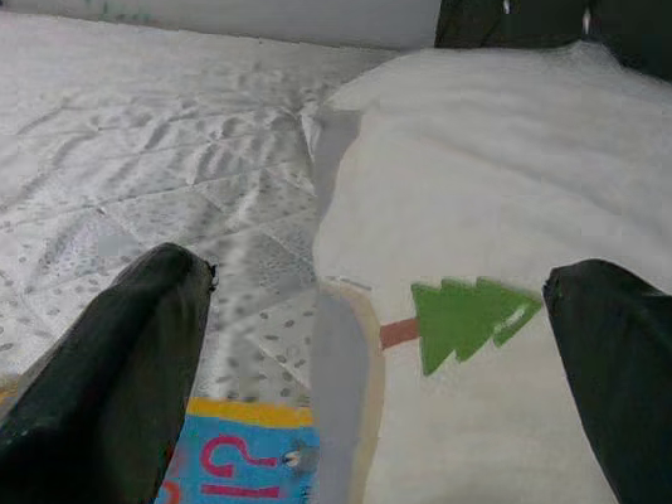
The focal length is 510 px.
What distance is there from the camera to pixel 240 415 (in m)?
0.288

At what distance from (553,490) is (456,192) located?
0.134m

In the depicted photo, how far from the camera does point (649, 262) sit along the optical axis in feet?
0.563

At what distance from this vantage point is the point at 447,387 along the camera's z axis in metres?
0.170

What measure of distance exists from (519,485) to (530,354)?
4.0 cm

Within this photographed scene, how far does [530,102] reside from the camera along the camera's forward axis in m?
0.280

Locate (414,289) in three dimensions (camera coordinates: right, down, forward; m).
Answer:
(0.032, 0.015, 0.207)

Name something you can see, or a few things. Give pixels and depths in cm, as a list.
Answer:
- small green tree [472, 319]: 18.2 cm

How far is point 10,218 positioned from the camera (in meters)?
0.438

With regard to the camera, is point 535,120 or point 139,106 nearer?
point 535,120

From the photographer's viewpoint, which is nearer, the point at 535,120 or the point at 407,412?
the point at 407,412

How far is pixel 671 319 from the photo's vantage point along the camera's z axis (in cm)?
7.2

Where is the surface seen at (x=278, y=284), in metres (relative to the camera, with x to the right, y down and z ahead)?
(-0.045, 0.025, 0.406)

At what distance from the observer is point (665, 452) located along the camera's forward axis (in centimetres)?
6.8

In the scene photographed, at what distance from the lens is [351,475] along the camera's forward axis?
0.177 metres

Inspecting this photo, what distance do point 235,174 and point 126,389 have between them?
526mm

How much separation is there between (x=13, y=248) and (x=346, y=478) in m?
0.346

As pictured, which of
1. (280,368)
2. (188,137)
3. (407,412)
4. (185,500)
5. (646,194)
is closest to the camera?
(407,412)
